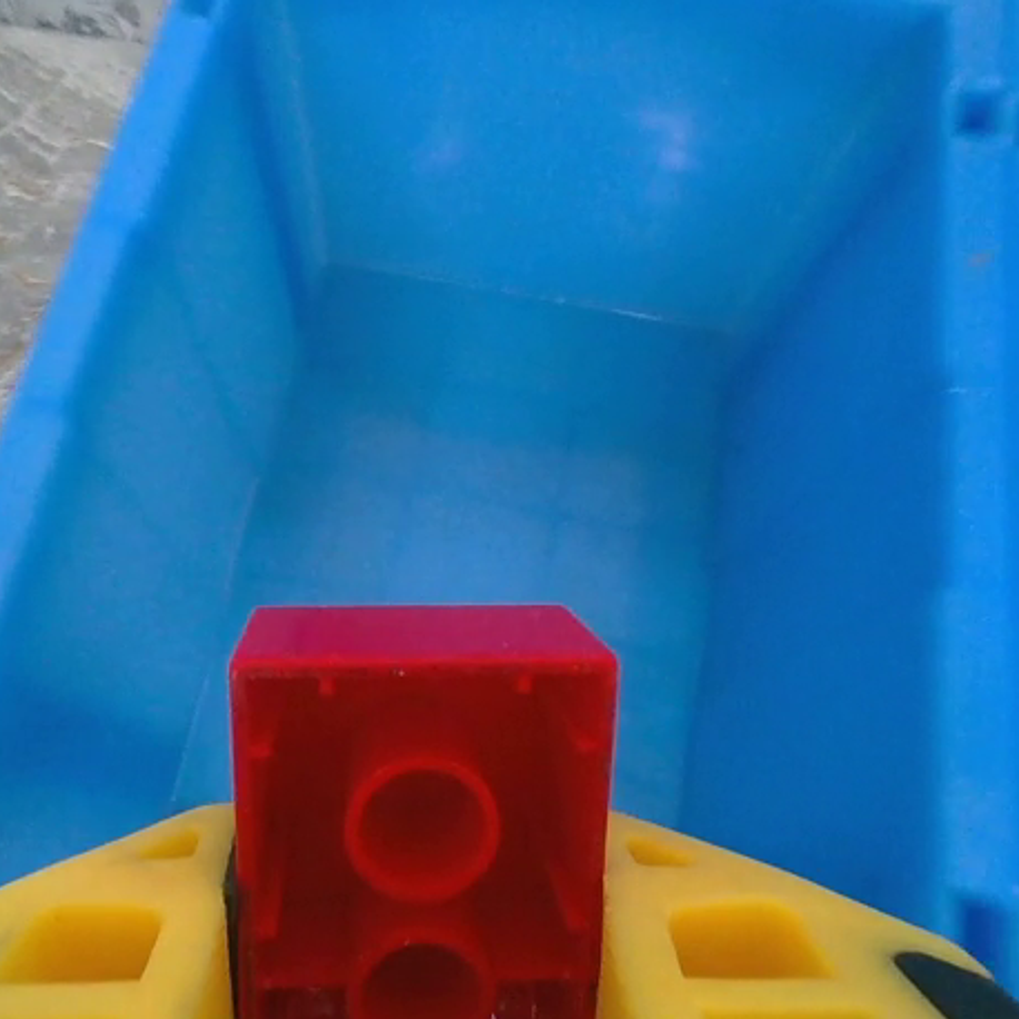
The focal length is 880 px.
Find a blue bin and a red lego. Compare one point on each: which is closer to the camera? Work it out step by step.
Blue bin: at (664, 317), depth ≈ 25.5 cm
Red lego: at (426, 746), depth ≈ 6.4 cm
Depths: 6.4 < 25.5
Closer to the camera: red lego
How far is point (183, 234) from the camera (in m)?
0.161
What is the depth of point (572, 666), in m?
0.064
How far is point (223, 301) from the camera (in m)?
0.189
